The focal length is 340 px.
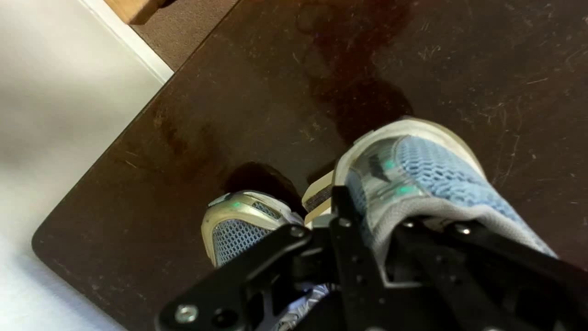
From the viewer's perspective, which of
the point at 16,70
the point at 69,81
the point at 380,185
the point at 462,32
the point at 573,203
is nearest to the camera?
the point at 380,185

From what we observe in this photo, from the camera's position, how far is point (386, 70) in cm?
28.7

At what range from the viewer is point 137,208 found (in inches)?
14.60

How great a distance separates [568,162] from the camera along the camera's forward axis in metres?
0.30

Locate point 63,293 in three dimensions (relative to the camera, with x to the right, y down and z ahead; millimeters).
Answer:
(-322, 173, 466)

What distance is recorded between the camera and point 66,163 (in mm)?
596

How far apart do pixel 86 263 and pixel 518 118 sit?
488 mm

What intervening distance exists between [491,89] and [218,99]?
23.8 cm

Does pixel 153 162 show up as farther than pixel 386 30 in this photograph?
Yes

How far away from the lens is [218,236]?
0.983 feet

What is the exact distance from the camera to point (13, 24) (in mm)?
692

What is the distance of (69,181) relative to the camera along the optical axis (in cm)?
57.8

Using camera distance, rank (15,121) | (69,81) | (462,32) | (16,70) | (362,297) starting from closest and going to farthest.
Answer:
(362,297) → (462,32) → (15,121) → (16,70) → (69,81)

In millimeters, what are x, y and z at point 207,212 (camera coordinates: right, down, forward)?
(-80, 40, 302)

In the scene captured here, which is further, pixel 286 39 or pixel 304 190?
pixel 304 190

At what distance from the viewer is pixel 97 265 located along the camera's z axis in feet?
1.34

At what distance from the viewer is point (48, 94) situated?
65.7 centimetres

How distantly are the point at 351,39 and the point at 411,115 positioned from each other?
0.09 metres

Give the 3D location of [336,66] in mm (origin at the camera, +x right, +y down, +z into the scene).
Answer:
(34, -87, 291)

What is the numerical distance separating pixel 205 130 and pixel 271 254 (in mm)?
244

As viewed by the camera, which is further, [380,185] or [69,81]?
[69,81]

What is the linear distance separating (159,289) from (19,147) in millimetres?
358

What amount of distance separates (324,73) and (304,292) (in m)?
0.21
